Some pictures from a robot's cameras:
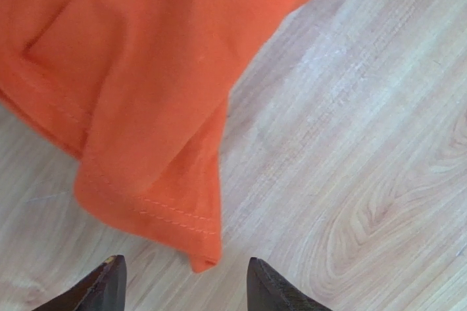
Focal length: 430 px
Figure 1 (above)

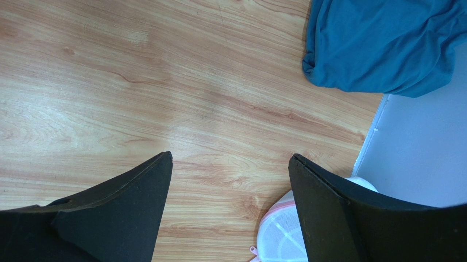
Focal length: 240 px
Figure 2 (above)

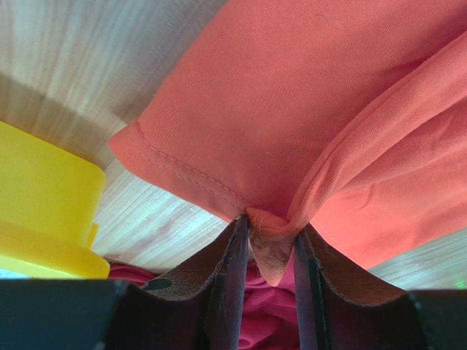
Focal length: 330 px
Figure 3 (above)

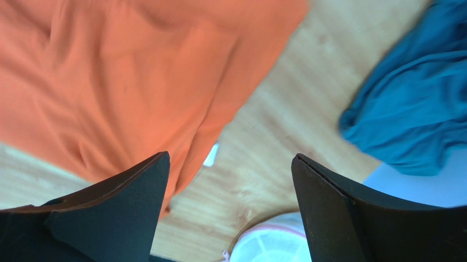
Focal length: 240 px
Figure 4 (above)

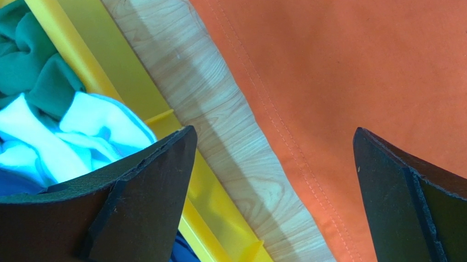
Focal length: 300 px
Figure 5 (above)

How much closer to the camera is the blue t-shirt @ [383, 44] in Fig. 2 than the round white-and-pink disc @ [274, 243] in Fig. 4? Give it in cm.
5.7 cm.

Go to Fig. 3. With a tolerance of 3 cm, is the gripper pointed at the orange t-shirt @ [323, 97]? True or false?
False.

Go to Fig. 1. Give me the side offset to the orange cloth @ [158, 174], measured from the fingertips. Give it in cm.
Left by 1.2 cm.

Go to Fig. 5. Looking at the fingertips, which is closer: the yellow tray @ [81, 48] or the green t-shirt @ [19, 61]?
The yellow tray.

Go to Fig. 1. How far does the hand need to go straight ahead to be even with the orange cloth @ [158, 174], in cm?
4.4 cm.

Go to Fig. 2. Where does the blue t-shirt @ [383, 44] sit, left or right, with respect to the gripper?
Right.

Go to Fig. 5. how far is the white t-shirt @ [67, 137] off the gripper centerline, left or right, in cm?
Left by 12.6 cm.

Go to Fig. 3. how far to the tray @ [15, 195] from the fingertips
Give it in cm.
10.1 cm.

